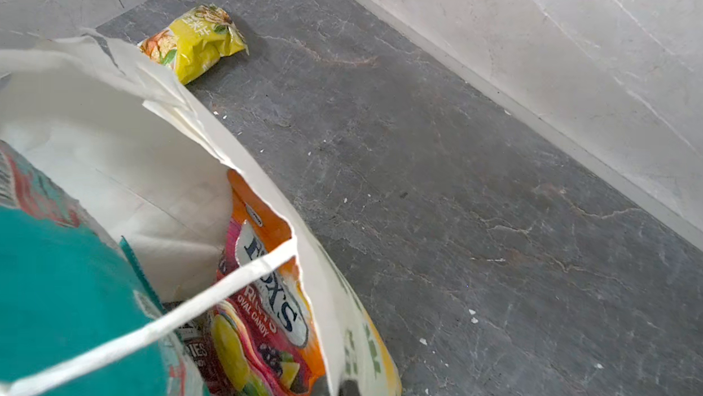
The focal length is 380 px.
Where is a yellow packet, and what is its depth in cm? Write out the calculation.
Pixel: (201, 36)
Edges: (177, 18), (206, 70)
Size in pixels = sqrt((206 - 177)^2 + (70 - 18)^2) = 60 px
Real size: about 7.4 cm
Depth = focal length * real size / size in pixels = 380 * 7.4 / 60 = 46.9 cm
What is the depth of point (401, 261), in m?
0.375
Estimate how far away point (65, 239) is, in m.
0.122
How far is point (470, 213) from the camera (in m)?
0.395
